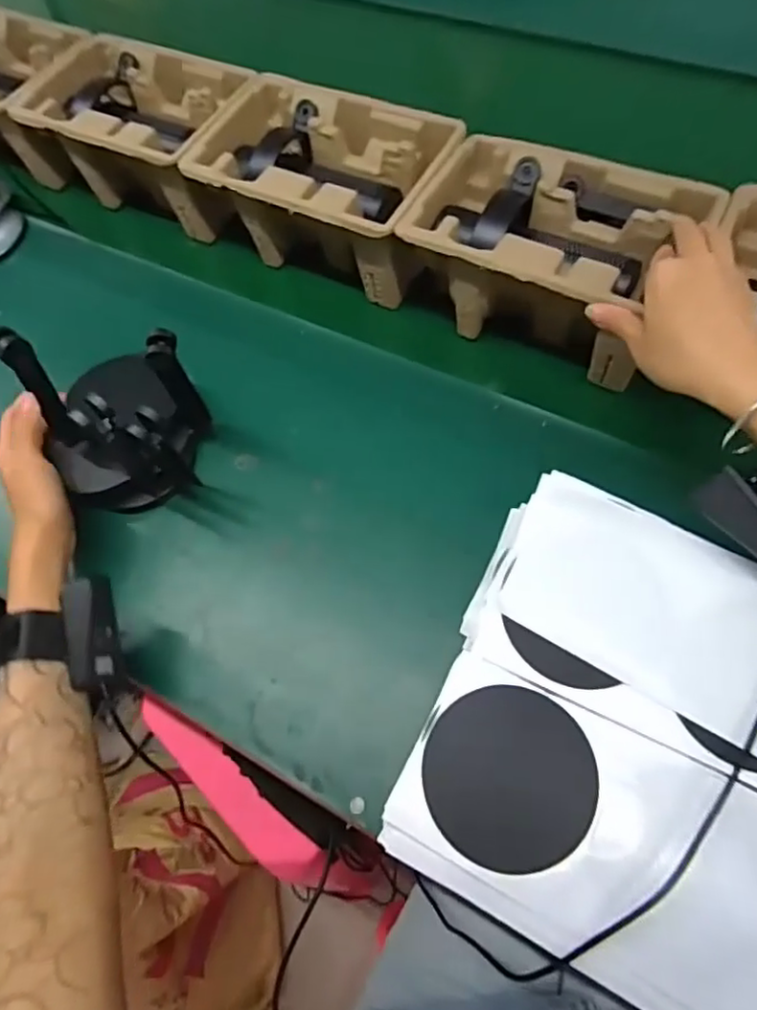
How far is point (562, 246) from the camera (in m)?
0.48
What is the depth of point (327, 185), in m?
0.55
